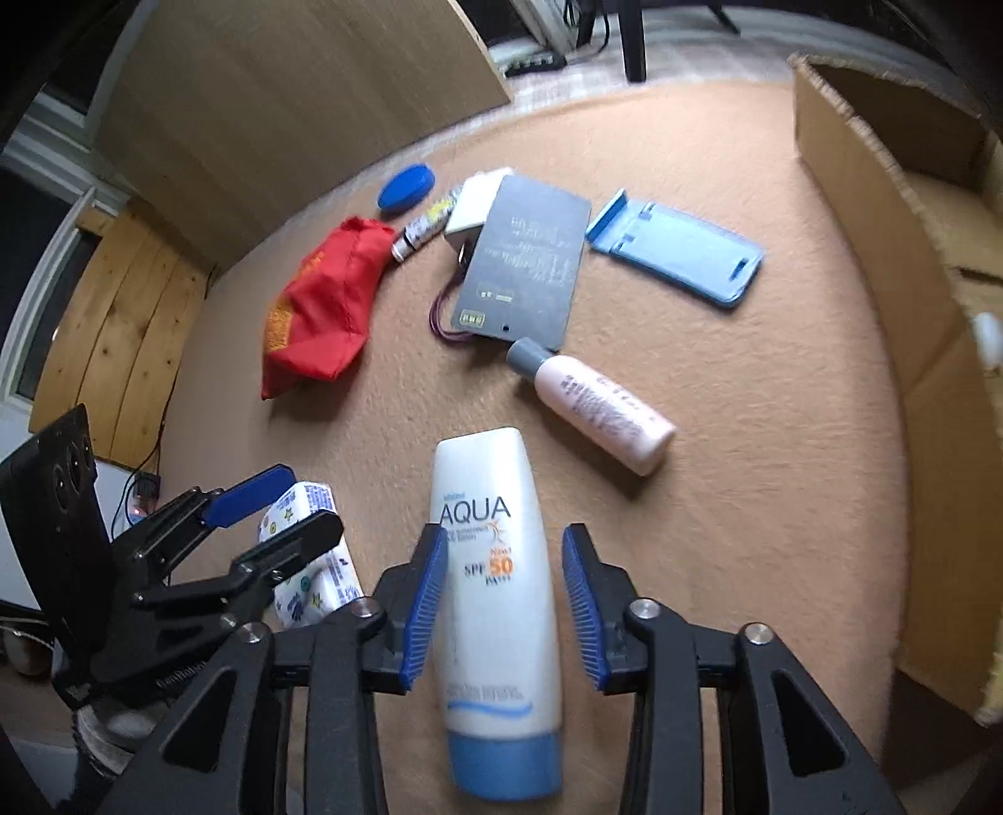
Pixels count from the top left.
If things can only be pushed rightward in the camera's view, which of the small pink bottle at (632, 431) or the blue disc should be pushed to widen the gap between them?
Answer:
the small pink bottle
Which of the sunscreen tube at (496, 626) or the blue disc could the wrist camera touch with a shorter straight move?
Answer:
the sunscreen tube
With +z pointing forward from the camera, does the black card at (517, 289) have the lesser z coordinate compared with the blue disc?
Answer:
yes
If pixels are streamed from the bottom row upward, does the blue disc arrive before the small pink bottle at (632, 431)?
Answer:
no
Scanning the image column by column from left to right, which do you reach first, the blue disc or the small pink bottle at (632, 431)?
Answer:
the blue disc
